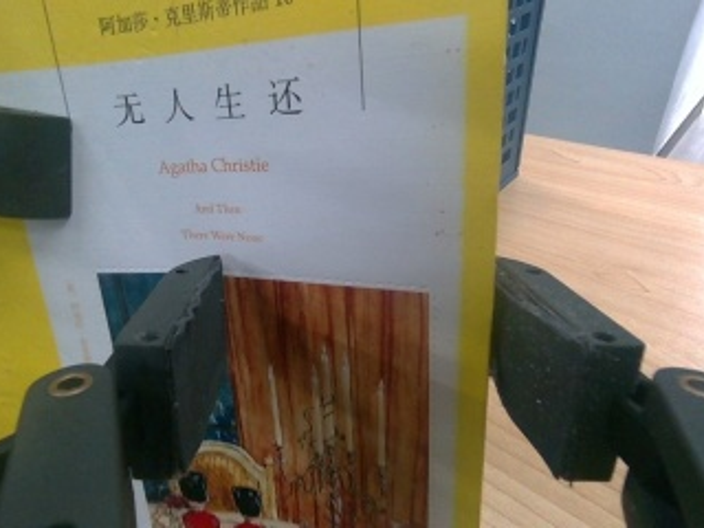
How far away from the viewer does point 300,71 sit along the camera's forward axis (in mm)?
95

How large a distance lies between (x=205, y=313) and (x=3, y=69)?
7.8cm

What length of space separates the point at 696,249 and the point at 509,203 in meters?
0.13

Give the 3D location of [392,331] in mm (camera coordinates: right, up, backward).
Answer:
(7, -13, -91)

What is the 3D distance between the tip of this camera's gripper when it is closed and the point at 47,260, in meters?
0.08

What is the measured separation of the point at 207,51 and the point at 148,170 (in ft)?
0.10

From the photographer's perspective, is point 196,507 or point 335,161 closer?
point 335,161

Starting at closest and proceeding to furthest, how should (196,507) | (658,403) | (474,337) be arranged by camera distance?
(658,403)
(474,337)
(196,507)

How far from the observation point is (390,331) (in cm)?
9.1

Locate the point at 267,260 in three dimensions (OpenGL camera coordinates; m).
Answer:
(-0.016, 0.001, -0.091)

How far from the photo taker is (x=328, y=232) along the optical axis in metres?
0.09

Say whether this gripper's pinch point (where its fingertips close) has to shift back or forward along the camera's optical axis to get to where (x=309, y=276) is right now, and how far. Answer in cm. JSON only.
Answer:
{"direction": "back", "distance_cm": 2.2}

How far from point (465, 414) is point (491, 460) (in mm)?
159

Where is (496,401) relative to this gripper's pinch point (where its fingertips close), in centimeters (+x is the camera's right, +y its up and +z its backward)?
(7.6, -6.4, -14.6)

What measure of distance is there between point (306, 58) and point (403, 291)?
0.05 metres

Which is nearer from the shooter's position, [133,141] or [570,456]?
[570,456]

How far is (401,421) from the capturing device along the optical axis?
0.10 metres

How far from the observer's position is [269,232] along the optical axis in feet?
0.29

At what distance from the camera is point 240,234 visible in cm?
9.0

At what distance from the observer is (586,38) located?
5.482 ft

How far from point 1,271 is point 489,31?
13.0 cm

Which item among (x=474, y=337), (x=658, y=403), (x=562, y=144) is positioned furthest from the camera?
(x=562, y=144)

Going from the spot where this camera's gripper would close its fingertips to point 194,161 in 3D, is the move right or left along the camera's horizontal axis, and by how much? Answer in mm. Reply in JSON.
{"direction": "left", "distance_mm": 31}

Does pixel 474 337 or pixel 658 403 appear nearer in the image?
pixel 658 403

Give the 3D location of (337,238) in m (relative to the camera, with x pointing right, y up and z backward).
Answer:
(-0.003, 0.005, -0.087)

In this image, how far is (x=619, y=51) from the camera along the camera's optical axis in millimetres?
1636

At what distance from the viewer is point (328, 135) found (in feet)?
0.32
